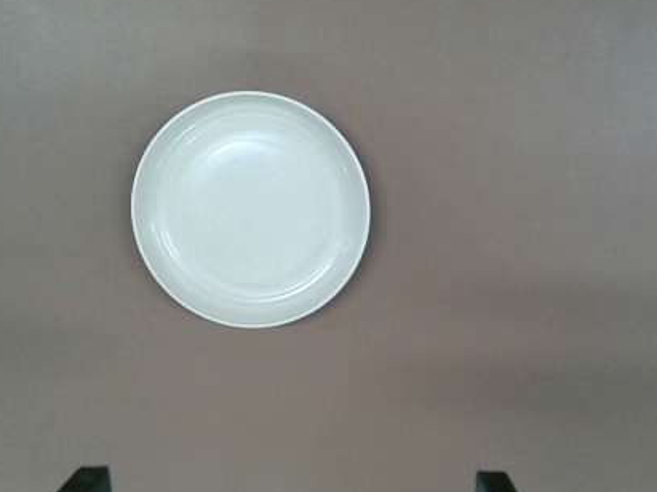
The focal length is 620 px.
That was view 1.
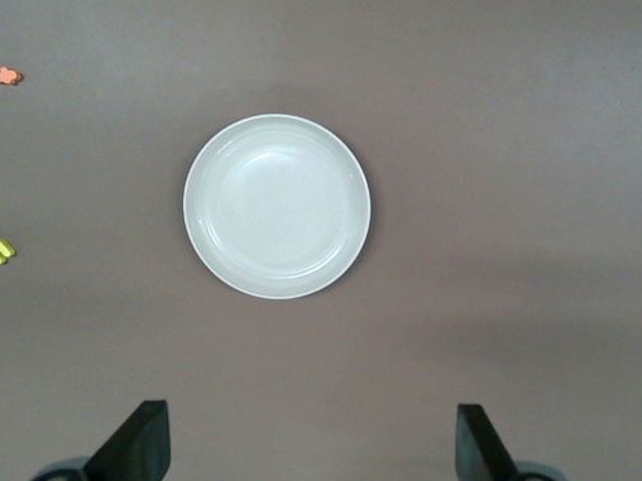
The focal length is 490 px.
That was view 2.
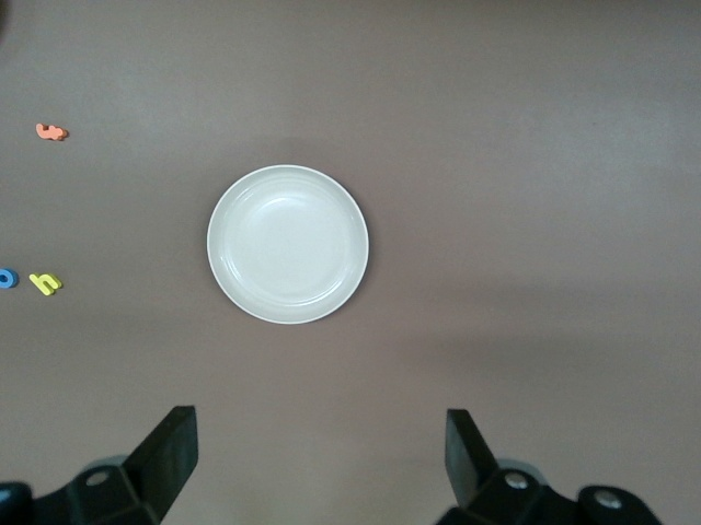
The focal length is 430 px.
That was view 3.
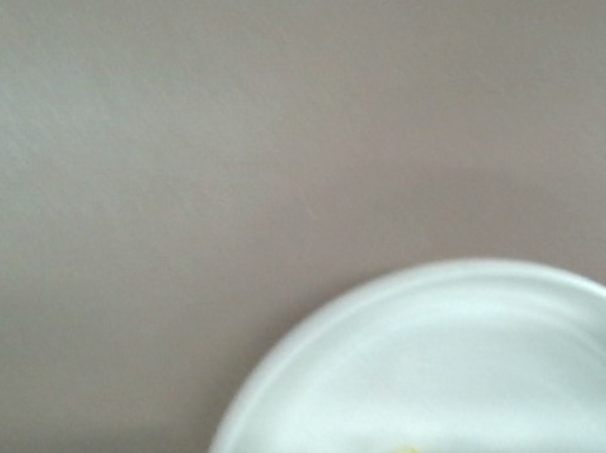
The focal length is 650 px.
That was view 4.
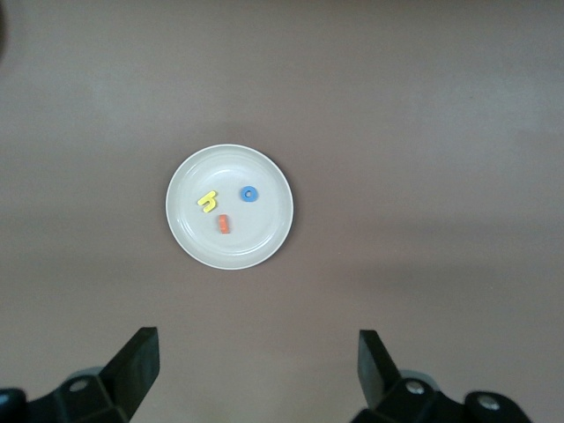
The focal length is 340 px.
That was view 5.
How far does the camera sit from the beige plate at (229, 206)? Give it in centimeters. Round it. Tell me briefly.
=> 55 centimetres.
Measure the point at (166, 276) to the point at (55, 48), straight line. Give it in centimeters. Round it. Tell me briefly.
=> About 39 centimetres, straight-line.
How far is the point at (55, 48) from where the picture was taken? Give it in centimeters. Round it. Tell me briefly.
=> Depth: 51 centimetres.
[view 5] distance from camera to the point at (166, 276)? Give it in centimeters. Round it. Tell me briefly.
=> Approximately 58 centimetres.
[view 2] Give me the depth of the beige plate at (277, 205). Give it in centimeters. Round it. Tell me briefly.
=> Maybe 54 centimetres.
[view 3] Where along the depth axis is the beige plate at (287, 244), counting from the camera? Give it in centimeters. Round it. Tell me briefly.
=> Approximately 54 centimetres.
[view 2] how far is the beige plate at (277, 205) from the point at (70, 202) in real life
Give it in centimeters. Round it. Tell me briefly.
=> About 23 centimetres.
